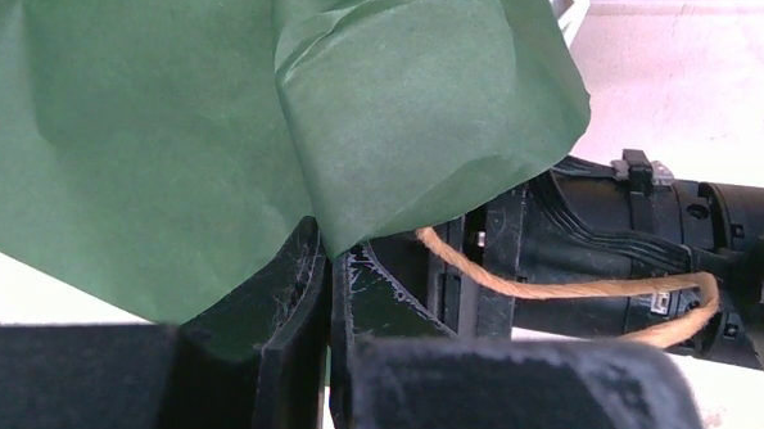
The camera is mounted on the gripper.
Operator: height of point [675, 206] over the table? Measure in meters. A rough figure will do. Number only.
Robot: 0.16
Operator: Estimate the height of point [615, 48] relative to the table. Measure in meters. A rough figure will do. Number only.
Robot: 0.00
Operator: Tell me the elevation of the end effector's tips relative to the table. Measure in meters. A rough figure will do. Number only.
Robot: 0.18
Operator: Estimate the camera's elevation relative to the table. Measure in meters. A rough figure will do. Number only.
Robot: 0.32
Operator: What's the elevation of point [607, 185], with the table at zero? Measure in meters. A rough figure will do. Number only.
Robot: 0.15
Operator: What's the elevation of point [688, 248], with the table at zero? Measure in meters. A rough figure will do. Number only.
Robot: 0.17
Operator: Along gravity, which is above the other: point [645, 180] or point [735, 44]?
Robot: point [645, 180]
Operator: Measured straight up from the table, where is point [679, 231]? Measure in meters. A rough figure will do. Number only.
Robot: 0.17
